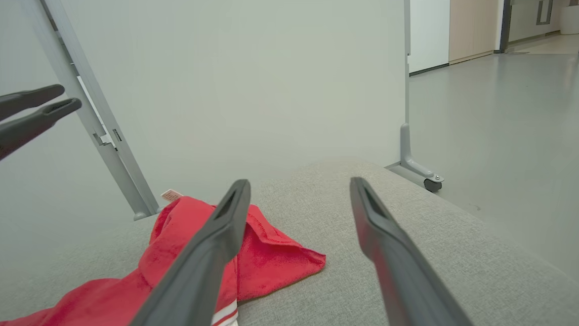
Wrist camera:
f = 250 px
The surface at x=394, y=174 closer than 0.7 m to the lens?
yes

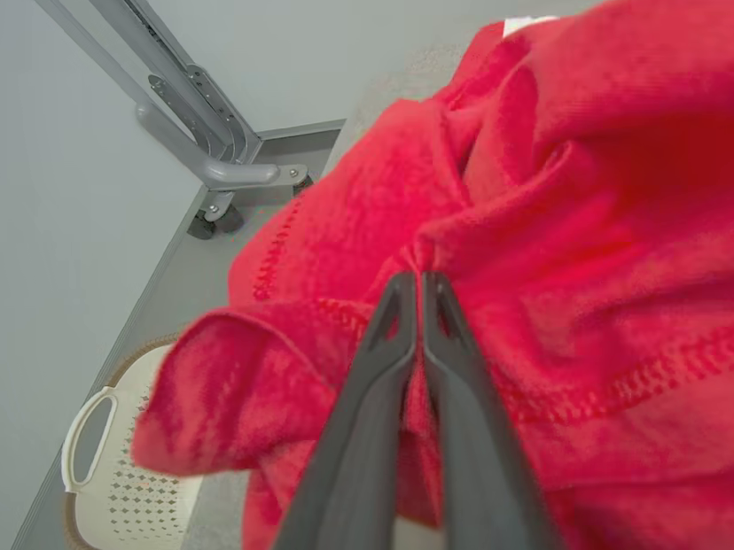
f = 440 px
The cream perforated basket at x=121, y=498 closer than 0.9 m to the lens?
yes

